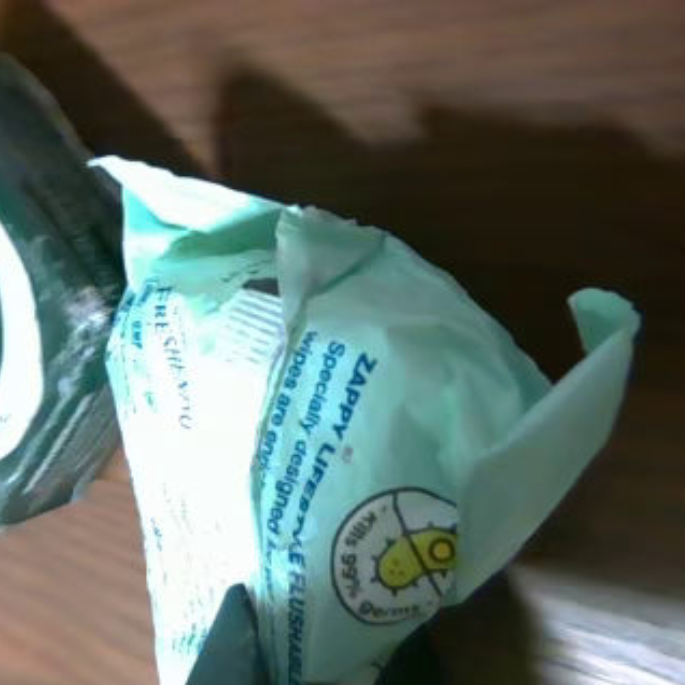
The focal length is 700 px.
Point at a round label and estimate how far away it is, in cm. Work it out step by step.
Pixel: (395, 556)
Edges: (395, 490), (395, 621)
Span in the image = 621 - 490 = 131 px
True span ≈ 1.3 cm
Depth = focal length * true span / span in the image = 700 * 1.3 / 131 = 6.9 cm
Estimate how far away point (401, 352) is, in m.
0.067
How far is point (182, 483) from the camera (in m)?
0.087
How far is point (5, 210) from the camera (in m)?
0.101
